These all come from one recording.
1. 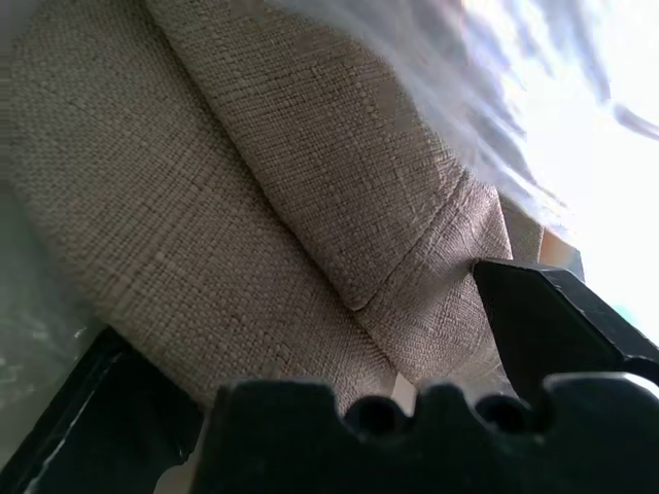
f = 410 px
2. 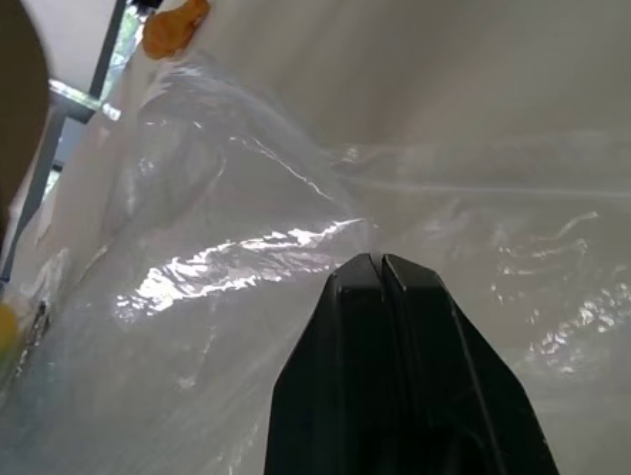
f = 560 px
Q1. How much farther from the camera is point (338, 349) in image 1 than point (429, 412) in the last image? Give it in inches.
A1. 0.8 in

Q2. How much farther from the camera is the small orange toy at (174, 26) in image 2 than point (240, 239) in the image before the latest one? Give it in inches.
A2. 15.5 in

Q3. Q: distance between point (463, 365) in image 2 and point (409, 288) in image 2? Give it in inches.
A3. 0.5 in

